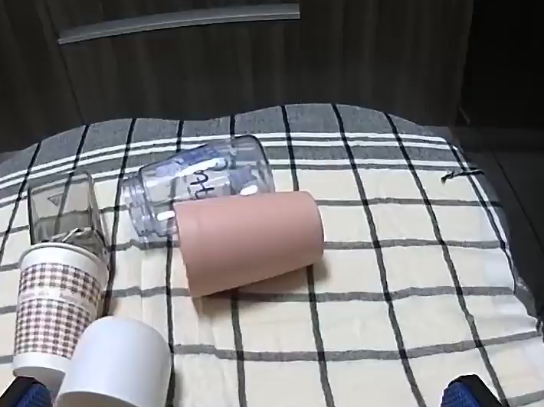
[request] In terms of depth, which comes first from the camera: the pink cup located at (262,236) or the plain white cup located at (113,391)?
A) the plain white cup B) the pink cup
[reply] A) the plain white cup
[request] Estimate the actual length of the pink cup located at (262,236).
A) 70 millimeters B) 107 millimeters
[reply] B) 107 millimeters
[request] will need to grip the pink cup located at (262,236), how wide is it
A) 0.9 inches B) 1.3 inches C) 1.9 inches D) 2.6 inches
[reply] D) 2.6 inches
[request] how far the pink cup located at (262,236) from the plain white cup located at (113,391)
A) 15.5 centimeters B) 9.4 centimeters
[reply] A) 15.5 centimeters
